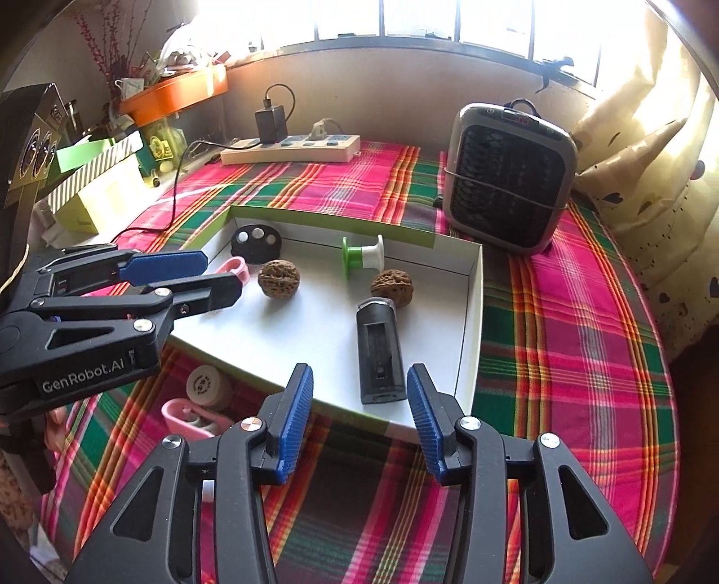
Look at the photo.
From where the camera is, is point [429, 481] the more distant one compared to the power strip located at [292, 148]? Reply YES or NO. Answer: NO
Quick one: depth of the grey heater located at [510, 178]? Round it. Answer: Around 7in
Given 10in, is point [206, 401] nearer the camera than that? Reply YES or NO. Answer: YES
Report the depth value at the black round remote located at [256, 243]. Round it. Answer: Around 9in
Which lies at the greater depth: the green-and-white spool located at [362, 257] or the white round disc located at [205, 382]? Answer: The green-and-white spool
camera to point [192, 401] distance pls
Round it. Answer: Around 6in
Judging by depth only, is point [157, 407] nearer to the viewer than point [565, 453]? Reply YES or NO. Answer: NO
